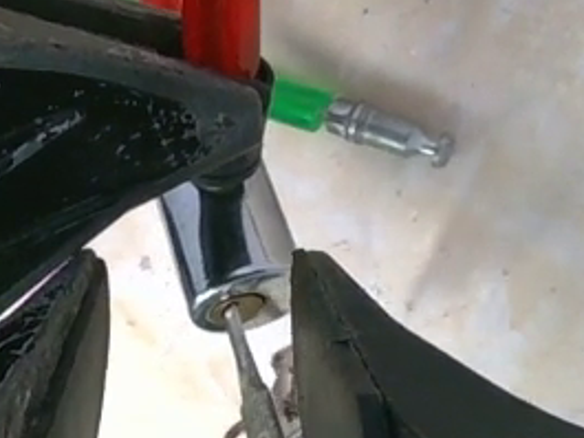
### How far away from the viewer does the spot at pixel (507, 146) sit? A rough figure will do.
About 22 cm.

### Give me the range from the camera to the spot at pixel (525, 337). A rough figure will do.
Roughly 22 cm from the viewpoint.

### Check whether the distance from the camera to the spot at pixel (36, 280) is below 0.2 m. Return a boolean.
true

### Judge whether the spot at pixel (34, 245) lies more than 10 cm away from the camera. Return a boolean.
true

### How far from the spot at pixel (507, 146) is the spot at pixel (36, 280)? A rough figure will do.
Somewhere around 13 cm.

